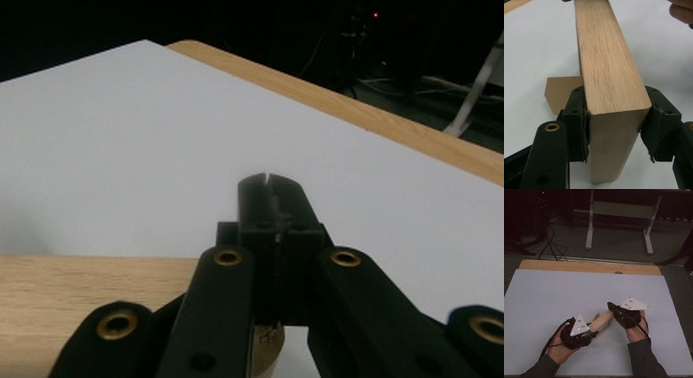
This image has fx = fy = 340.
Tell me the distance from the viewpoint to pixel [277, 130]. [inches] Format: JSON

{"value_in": 15.0}

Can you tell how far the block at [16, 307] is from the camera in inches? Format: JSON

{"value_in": 3.4}

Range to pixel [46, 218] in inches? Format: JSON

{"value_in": 10.4}

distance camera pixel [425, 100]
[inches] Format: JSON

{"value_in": 69.5}

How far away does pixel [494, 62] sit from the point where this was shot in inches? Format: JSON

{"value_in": 54.5}

